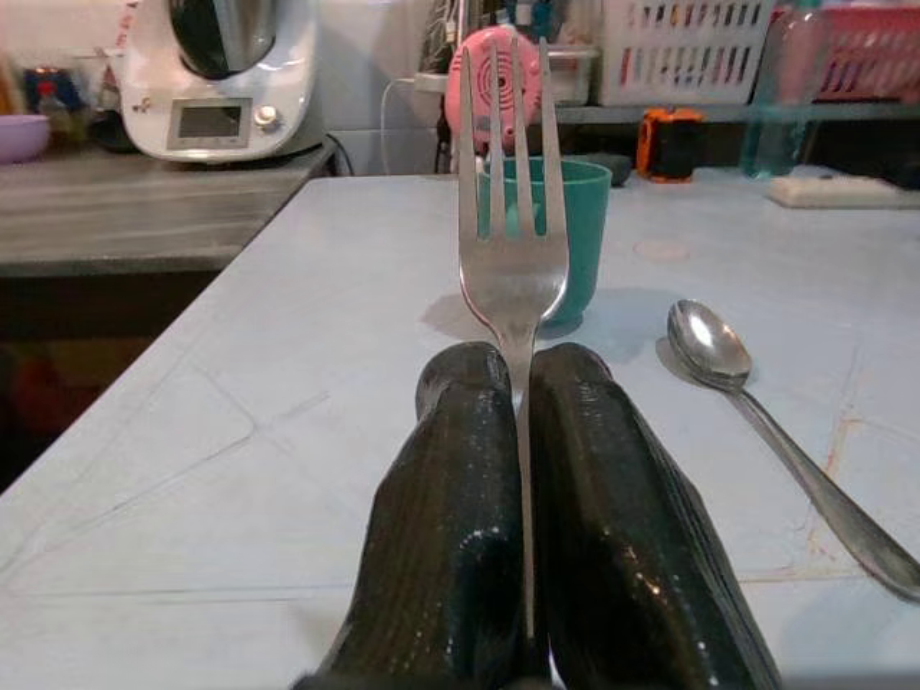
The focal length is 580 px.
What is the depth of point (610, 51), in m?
0.778
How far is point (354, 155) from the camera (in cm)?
117.7
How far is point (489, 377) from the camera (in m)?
0.086
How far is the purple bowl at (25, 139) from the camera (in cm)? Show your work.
True size ~ 7.0 cm
Endpoints: (25, 115), (25, 160)
Size in pixels = 160 - 115 = 45 px
Distance = focal length * true size / size in pixels = 580 * 7.0 / 45 = 90.2 cm
